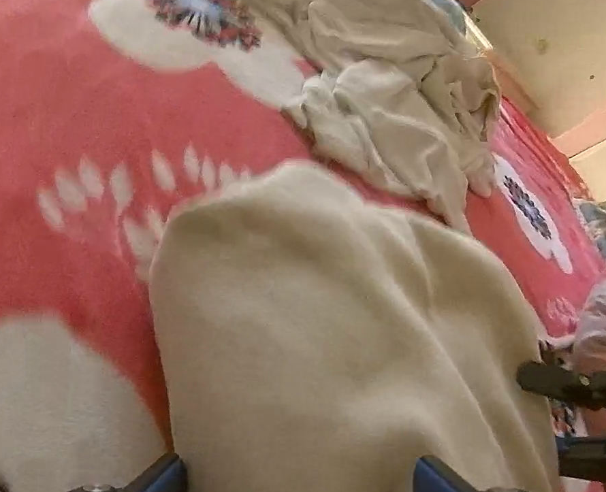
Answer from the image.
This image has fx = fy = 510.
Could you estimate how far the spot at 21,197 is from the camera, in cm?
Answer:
approximately 18.7 centimeters
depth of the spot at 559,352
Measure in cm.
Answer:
approximately 52.7 centimeters
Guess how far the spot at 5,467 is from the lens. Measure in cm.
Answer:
approximately 12.9 centimeters
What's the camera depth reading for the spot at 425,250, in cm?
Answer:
approximately 26.1 centimeters
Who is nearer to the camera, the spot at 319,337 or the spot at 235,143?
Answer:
the spot at 319,337
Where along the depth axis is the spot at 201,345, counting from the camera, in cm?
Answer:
approximately 16.0 centimeters
